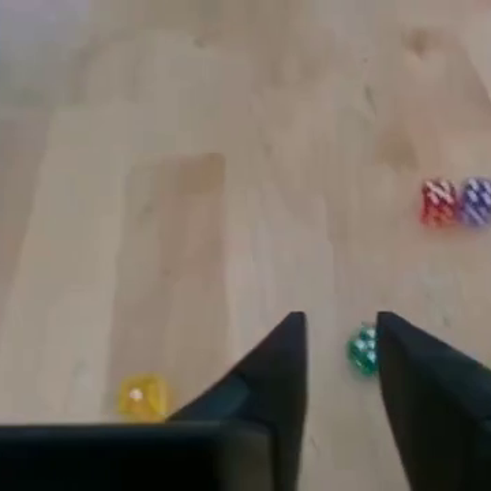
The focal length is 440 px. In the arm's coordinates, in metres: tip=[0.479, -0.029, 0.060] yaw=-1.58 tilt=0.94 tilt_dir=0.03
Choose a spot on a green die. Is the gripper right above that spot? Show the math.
Green die: pixel (363, 349)
Where the gripper would land: (338, 393)
Offset right in the image ≈ 0.010 m
Offset up in the image ≈ 0.015 m
Image right, in the arm's axes = (cos(yaw), sin(yaw)) = (cos(-1.58), sin(-1.58)) = (-0.009, -1.000)
Image up, in the arm's axes = (-sin(yaw), cos(yaw)) = (1.000, -0.009)
Move = offset right * image right + offset up * image up = 0.010 * (-0.009, -1.000) + 0.015 * (1.000, -0.009) = (0.015, -0.010) m
Goal = tip + move = (0.479, -0.029) + (0.015, -0.010) = (0.494, -0.039) m
Distance to move = sqrt(0.015^2 + (-0.010)^2) = 0.018 m
Lined up (within 0.02 m)? 0.018 < 0.02, so yes
